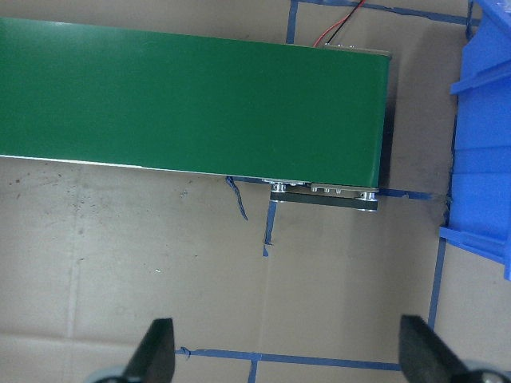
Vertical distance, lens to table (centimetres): 49
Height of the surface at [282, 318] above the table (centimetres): 0
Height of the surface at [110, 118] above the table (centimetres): 7
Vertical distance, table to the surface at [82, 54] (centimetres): 7
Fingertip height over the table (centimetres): 33
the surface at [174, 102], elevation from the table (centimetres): 7
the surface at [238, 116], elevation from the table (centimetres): 7
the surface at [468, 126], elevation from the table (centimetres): 3
